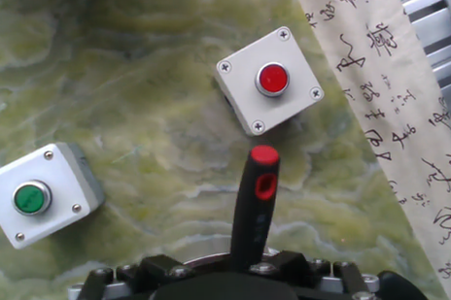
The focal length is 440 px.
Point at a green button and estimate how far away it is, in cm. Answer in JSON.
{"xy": [29, 199], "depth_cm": 36.6}
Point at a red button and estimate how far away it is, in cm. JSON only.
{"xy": [273, 74], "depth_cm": 37.3}
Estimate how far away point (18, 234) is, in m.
0.38
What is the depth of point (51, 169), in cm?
37.9
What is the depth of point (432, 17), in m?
0.49
